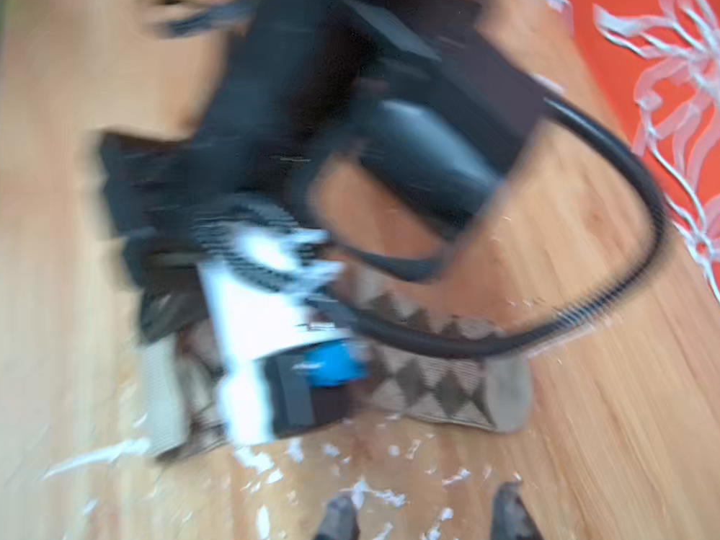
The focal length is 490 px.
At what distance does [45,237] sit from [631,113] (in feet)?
2.389

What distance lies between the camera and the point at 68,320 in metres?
0.302

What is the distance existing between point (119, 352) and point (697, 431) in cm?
48.9

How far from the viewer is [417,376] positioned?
1.163ft

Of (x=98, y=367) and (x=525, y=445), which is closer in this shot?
(x=98, y=367)

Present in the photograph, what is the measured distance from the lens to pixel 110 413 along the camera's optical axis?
0.288 meters

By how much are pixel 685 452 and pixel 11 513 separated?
490 mm

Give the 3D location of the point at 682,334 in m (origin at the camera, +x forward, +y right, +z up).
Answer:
(0.490, 0.353, -0.066)

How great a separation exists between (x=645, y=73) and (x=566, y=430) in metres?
0.541

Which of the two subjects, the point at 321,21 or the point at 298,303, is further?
the point at 298,303

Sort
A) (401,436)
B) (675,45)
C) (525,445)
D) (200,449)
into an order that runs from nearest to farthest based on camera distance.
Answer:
(200,449)
(401,436)
(525,445)
(675,45)

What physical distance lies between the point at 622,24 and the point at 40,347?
0.800m

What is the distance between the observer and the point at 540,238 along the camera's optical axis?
0.477m

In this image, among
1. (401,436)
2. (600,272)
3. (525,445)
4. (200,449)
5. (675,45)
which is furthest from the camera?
(675,45)

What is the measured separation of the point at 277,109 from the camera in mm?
190

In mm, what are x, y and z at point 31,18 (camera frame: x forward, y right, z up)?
(386, -239, 176)

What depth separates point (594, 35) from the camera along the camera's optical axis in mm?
731

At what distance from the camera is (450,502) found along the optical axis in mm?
327

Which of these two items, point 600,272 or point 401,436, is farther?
point 600,272

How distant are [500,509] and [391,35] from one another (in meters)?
0.135

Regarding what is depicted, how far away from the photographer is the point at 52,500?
26.4cm

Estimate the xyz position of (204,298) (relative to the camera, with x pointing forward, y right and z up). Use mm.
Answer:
(250, -73, -12)

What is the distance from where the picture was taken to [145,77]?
15.65 inches
